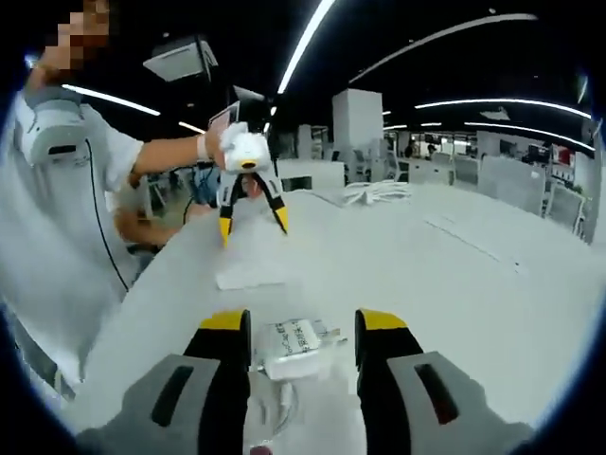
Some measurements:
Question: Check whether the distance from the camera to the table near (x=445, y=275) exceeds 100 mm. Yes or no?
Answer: Yes.

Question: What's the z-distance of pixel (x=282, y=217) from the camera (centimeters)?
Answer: Looks like 36.7 cm.

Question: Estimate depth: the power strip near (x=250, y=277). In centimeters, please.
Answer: The camera is 25.0 cm from the power strip near (x=250, y=277).

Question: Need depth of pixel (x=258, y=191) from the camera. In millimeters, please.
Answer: I'd say 393 mm.

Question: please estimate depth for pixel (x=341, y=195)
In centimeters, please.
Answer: 64.5 cm.

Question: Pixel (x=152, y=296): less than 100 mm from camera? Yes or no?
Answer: No.

